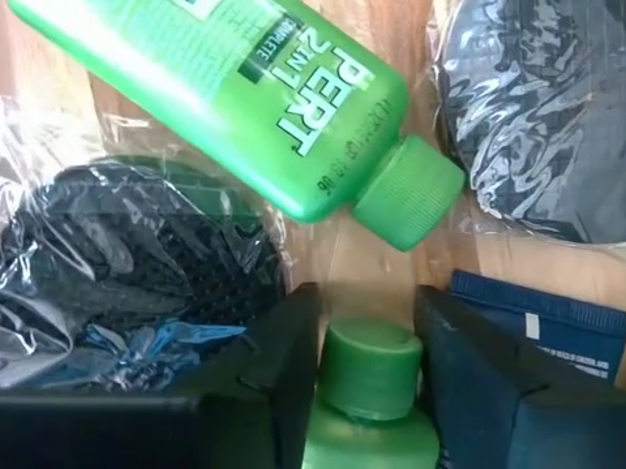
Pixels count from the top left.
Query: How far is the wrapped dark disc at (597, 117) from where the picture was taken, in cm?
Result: 8.8 cm.
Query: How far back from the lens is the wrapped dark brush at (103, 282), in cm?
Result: 10.0 cm.
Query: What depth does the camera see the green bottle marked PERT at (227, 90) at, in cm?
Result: 7.9 cm.
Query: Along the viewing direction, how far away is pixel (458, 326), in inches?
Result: 3.1 in.
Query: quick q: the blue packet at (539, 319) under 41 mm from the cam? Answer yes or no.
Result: No.
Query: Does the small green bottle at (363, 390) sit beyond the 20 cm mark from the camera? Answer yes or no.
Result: No.
